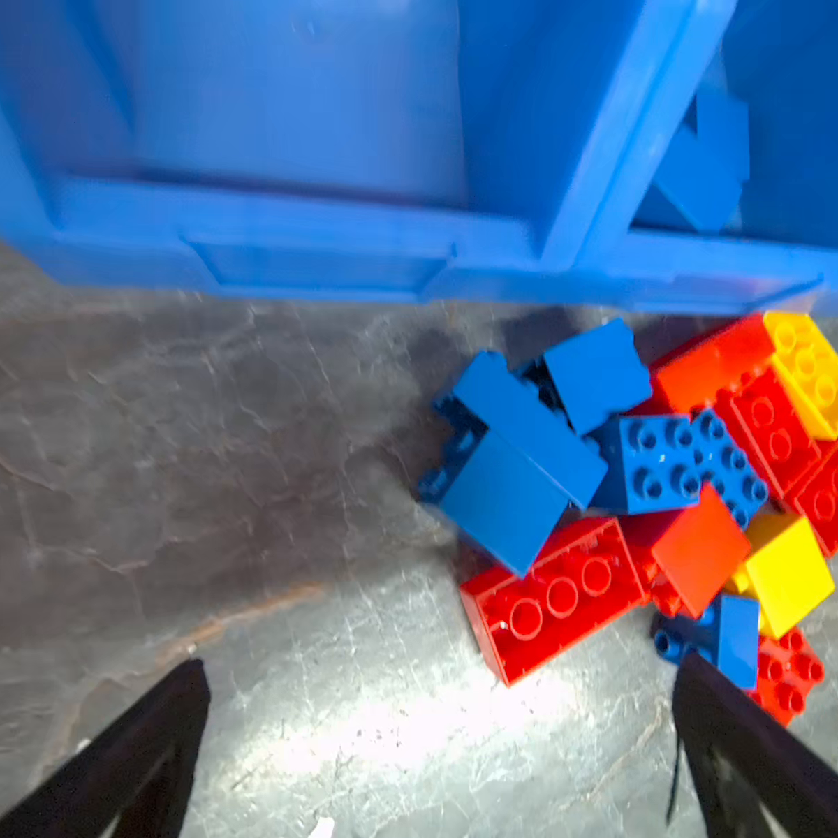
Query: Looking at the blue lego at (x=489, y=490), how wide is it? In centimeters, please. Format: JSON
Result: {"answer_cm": 4}
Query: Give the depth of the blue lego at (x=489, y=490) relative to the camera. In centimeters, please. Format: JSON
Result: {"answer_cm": 16}
